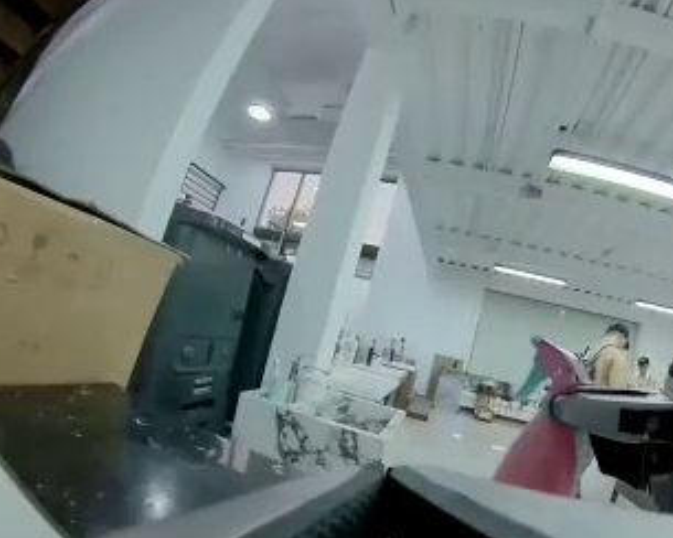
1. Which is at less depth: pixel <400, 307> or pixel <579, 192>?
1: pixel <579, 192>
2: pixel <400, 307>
1
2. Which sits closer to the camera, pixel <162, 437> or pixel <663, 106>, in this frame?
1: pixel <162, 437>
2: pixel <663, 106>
1
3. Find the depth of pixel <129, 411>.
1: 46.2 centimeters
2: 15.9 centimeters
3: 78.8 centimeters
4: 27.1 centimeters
1
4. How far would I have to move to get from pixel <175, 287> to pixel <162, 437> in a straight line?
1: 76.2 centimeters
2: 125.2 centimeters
1
